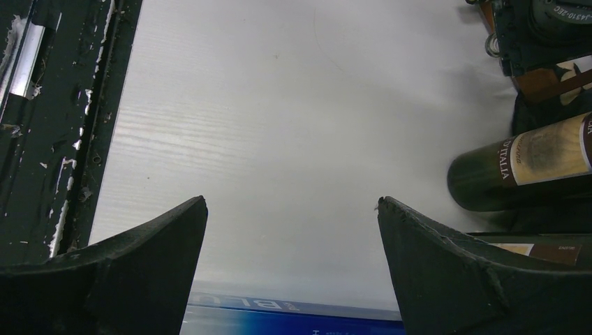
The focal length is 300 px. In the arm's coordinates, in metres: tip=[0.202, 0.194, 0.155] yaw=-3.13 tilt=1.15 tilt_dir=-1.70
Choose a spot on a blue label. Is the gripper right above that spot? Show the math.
Blue label: pixel (293, 317)
Spot straight below the gripper: (244, 221)
Error right in the picture ≈ 0.031 m
Error up in the picture ≈ -0.074 m
Picture right, in the arm's axes = (cos(yaw), sin(yaw)) = (cos(-3.13), sin(-3.13)) = (-1.000, -0.012)
Picture up, in the arm's axes = (-sin(yaw), cos(yaw)) = (0.012, -1.000)
Move = error right · picture right + error up · picture up = 0.031 · (-1.000, -0.012) + (-0.074) · (0.012, -1.000) = (-0.032, 0.074) m
Goal = tip + move = (0.202, 0.194) + (-0.032, 0.074) = (0.170, 0.268) m
Distance to move = √((-0.032)² + 0.074²) = 0.081 m
Lined up (within 0.02 m)? 0.081 ≥ 0.02, so no
